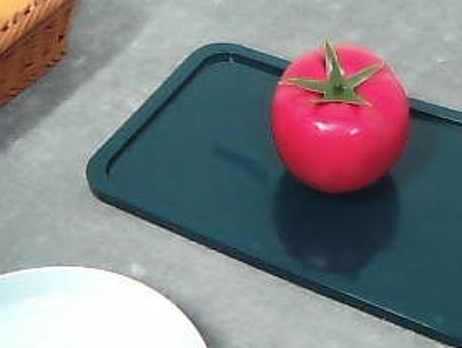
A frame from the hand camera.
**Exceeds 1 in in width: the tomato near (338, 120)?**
yes

